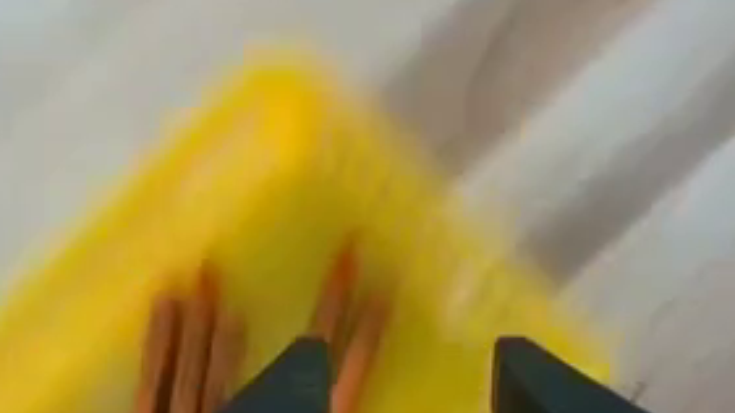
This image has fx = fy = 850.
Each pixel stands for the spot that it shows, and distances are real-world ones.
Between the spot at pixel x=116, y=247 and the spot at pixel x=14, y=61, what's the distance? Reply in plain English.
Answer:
Close to 9.0 cm.
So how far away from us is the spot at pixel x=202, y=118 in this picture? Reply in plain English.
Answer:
I'd estimate 19.9 cm.
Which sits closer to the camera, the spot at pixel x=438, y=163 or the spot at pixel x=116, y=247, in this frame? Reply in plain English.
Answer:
The spot at pixel x=116, y=247 is the nearer one.
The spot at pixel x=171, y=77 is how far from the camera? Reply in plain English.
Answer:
Maybe 26.0 cm.
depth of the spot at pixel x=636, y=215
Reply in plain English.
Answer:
Somewhere near 25.0 cm.
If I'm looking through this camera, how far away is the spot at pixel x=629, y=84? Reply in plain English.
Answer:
Around 25.5 cm.
